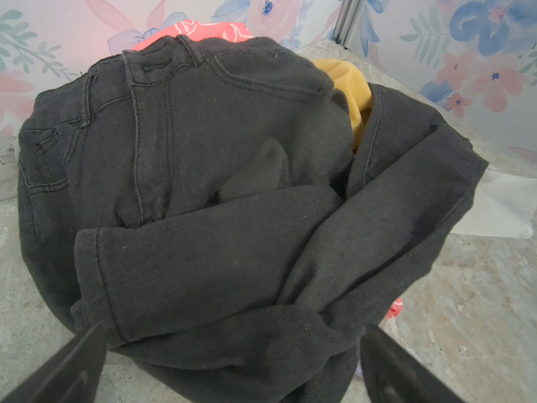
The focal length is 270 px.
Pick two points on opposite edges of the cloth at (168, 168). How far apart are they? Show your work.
True size ≈ 37.2 cm
Endpoints: (41, 93), (392, 301)
Size in the image = √((392 − 41)² + (301 − 93)²) = 408 px
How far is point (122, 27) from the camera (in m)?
0.413
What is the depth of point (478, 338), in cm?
28.1
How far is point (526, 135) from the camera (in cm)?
49.9
